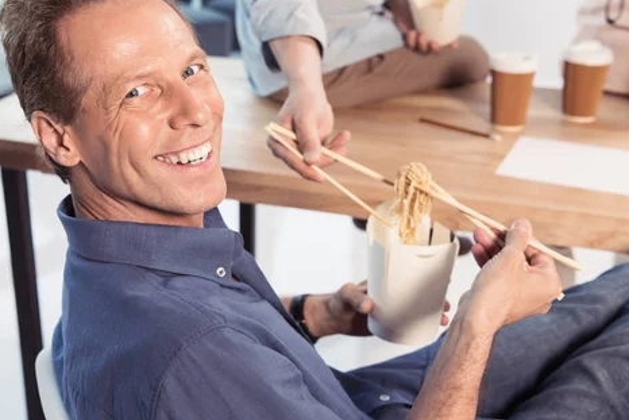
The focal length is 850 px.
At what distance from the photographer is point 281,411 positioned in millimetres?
892

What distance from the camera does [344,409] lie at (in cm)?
113

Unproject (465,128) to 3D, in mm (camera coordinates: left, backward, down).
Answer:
(-306, -1731, -165)

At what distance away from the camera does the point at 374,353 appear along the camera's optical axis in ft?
8.24

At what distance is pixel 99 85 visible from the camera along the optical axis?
1.03 meters

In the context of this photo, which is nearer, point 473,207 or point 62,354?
point 62,354

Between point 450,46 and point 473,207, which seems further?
point 450,46

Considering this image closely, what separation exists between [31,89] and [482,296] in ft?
2.07

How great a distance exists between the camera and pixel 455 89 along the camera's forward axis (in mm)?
2019

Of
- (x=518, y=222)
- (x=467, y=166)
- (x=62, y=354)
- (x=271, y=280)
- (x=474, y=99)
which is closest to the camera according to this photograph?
(x=62, y=354)

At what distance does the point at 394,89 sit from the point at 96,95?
1006 mm

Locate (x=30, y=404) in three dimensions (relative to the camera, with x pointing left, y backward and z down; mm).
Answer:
(653, -1931, 447)

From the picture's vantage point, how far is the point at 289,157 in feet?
4.85

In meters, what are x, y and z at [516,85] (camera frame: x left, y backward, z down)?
(-0.40, -1.70, -0.25)

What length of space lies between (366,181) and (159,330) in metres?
0.68

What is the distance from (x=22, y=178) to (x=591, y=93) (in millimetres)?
1185

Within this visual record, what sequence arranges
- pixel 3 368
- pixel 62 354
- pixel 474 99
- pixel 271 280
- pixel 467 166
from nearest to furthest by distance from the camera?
pixel 62 354 < pixel 467 166 < pixel 474 99 < pixel 3 368 < pixel 271 280

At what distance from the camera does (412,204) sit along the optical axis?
4.17ft

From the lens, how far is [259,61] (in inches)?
73.4

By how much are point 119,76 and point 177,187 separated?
16 cm

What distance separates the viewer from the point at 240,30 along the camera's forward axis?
1950 millimetres

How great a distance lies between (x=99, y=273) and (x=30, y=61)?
280 mm

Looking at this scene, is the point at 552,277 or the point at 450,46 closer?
the point at 552,277
